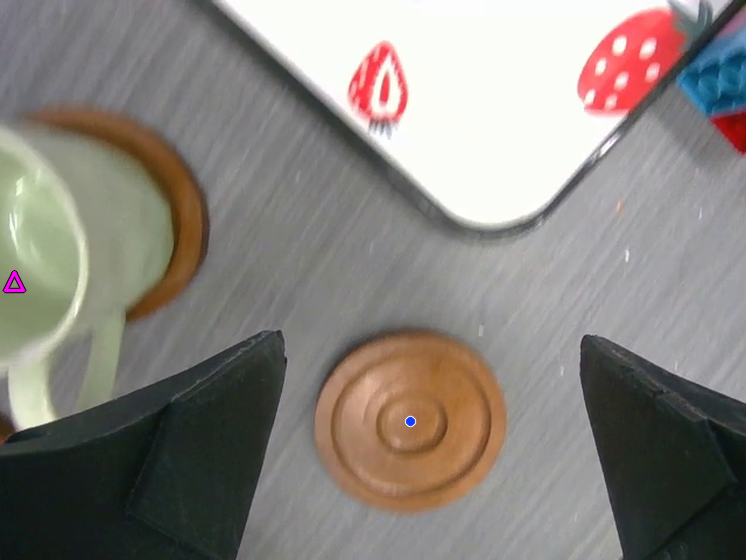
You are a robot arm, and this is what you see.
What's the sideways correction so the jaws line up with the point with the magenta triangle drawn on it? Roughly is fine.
Relative to the jaws, the side-to-side position of the point with the magenta triangle drawn on it is 7 in to the left.
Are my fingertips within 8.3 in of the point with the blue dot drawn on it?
yes
